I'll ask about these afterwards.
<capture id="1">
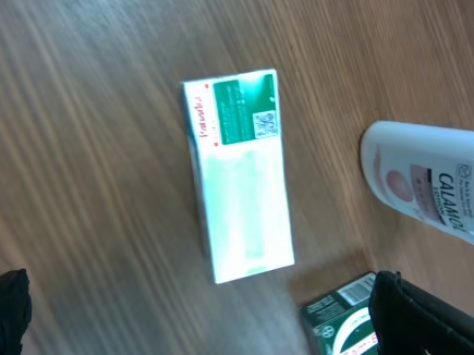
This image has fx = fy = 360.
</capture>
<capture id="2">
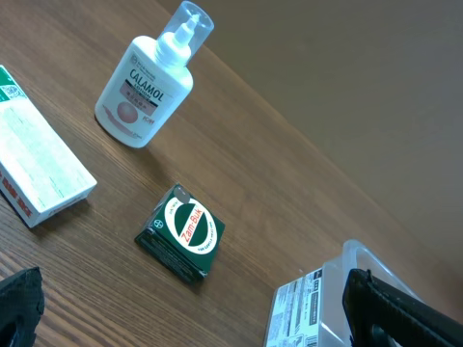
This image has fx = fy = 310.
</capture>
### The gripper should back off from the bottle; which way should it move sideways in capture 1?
Left.

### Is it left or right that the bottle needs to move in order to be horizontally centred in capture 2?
Right.

